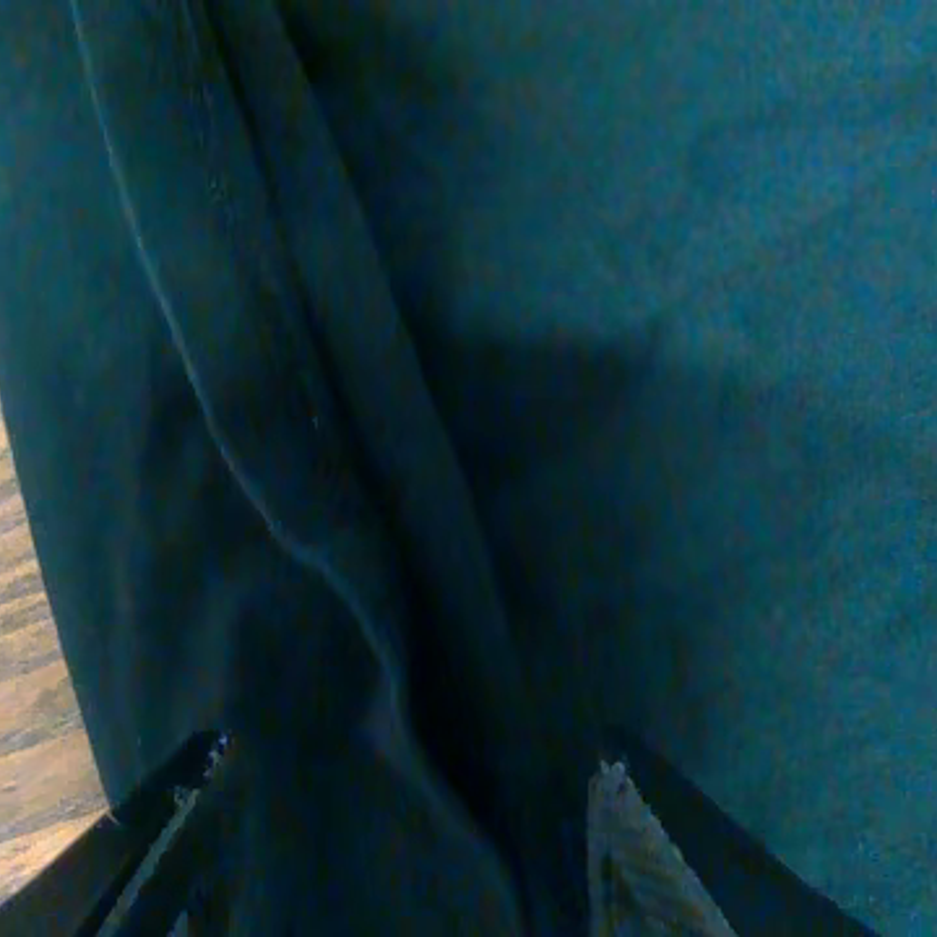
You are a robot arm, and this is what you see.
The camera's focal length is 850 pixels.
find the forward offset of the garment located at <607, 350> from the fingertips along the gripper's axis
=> Approximately 0.04 m.
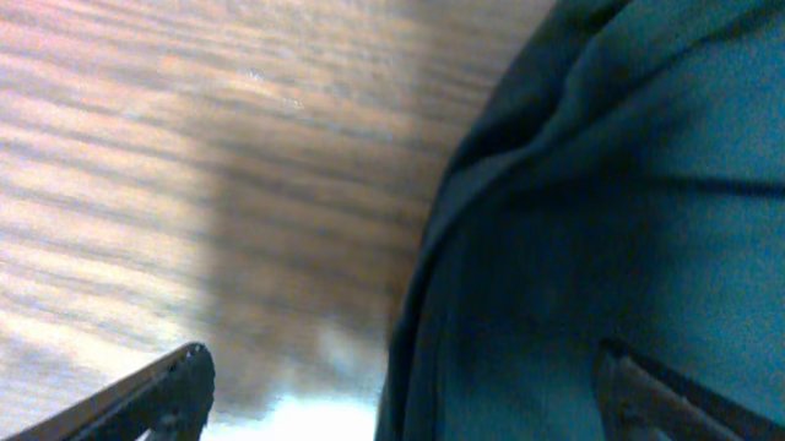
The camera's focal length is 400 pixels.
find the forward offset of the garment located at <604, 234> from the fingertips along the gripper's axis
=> Approximately 0.03 m.
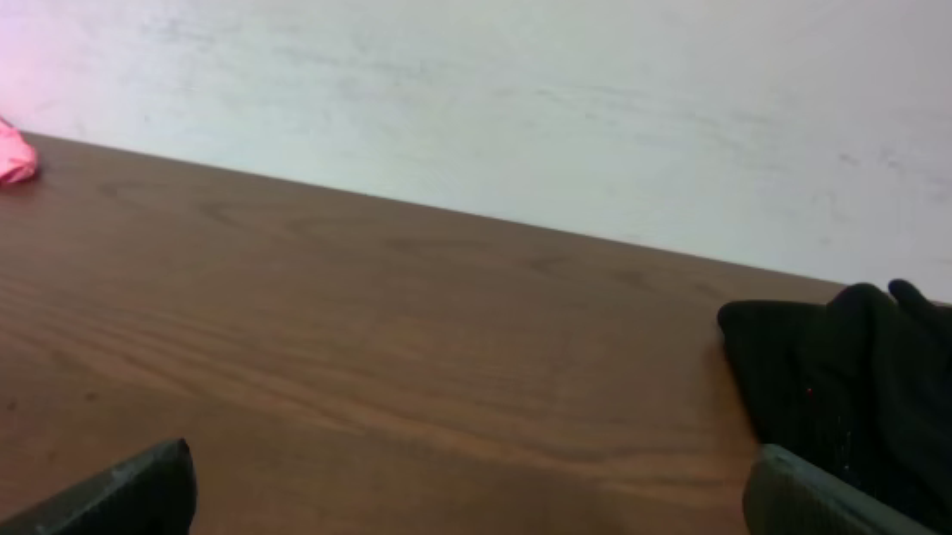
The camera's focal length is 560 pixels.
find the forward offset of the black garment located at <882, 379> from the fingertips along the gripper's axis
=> Approximately 0.18 m.
